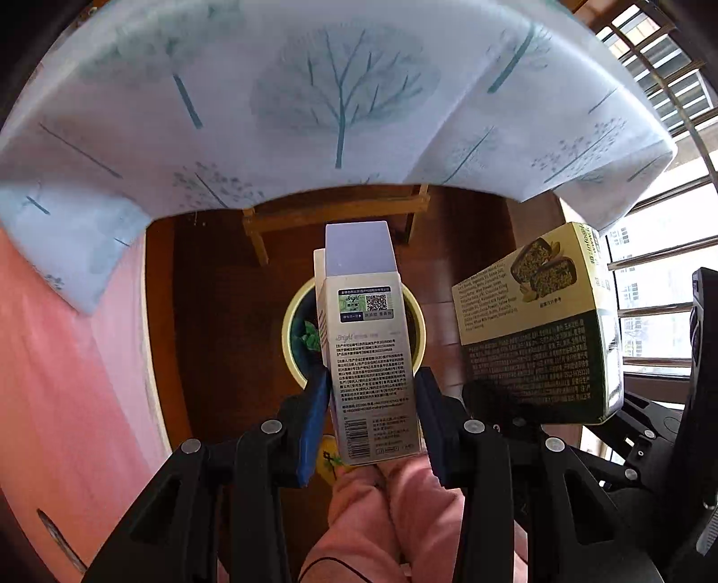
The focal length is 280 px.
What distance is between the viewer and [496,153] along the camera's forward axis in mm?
165

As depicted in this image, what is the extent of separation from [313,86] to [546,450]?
0.538 feet

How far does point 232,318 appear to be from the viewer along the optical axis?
665 mm

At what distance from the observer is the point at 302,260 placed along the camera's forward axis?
0.719m

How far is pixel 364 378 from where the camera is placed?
0.111m

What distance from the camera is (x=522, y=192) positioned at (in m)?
0.229

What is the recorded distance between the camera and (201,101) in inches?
3.01

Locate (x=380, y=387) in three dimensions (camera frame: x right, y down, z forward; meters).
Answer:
(0.004, 0.033, 0.112)

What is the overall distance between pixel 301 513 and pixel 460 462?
866mm

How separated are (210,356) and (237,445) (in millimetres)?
702

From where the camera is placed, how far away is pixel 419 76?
0.092 metres

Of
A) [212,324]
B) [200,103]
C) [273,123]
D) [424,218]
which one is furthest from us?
[424,218]

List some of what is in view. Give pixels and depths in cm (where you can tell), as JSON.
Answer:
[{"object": "tall white-and-lilac carton", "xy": [366, 340], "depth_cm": 11.4}, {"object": "pink rug", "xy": [67, 358]}, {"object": "round yellow-rimmed bin", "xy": [292, 314]}, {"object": "tree-print tablecloth", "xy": [313, 103], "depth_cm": 10.2}]

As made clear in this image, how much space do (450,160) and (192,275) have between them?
0.729 metres

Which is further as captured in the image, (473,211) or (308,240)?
(473,211)

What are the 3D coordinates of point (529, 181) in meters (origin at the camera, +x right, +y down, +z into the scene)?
(0.151, -0.120, 0.209)

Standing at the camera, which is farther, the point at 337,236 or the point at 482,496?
the point at 337,236

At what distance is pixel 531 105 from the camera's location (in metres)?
0.109
